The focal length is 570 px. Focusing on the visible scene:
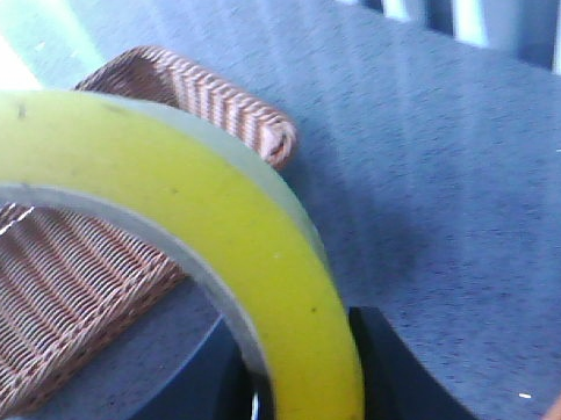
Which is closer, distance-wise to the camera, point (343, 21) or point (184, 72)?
point (184, 72)

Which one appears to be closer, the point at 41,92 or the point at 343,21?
the point at 41,92

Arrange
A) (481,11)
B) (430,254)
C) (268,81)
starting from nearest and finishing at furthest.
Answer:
(430,254) → (481,11) → (268,81)

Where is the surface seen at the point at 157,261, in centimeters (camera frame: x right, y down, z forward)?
(-9.3, 3.9, 43.5)

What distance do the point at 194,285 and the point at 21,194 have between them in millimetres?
417

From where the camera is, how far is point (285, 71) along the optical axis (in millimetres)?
616

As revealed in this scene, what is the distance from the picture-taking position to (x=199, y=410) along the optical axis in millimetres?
77

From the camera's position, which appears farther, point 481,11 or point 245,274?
point 481,11

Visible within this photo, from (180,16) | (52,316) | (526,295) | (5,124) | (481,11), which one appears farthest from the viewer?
(180,16)

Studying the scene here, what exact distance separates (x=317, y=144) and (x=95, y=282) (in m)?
0.236

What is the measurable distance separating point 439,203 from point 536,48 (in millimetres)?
199

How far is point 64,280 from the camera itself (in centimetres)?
51.5

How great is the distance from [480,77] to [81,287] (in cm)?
41.2

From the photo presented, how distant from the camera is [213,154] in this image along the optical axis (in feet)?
0.261

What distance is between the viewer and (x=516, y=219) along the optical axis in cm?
44.5

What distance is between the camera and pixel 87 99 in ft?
0.255

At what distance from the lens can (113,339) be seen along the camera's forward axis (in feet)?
1.533

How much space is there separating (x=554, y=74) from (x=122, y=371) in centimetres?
45.5

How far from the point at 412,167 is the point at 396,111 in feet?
0.233

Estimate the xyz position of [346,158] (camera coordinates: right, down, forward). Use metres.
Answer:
(0.061, -0.048, 0.524)

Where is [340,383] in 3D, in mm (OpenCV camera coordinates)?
(9, 26, 87)

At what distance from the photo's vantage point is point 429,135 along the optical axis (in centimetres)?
51.5

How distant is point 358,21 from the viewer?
635mm
